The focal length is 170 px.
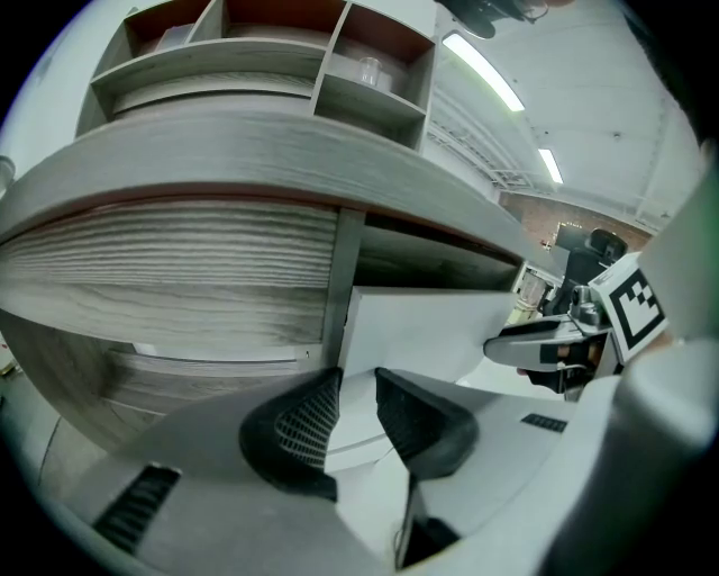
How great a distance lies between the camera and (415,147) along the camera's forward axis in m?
0.329

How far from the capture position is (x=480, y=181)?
3373mm

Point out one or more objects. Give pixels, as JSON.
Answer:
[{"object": "wood-grain panel", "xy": [169, 281]}, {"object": "white drawer", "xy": [433, 326]}]

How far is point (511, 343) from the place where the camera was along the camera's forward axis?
0.123m

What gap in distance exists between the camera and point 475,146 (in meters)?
2.453

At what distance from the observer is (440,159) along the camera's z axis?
9.447 feet

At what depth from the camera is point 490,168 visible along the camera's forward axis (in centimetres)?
297.7

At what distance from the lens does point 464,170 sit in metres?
3.124
